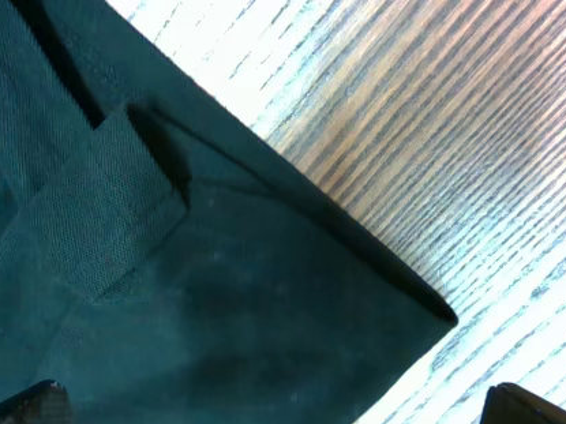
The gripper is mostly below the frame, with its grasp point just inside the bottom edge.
**how much to nudge the hand left or right for the dark fabric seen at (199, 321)
(Unit: inches)**
left: 1.2

**I need the approach-axis distance from the fingertips to the dark fabric. (Unit: inches) Leave out the unit.**
2.8

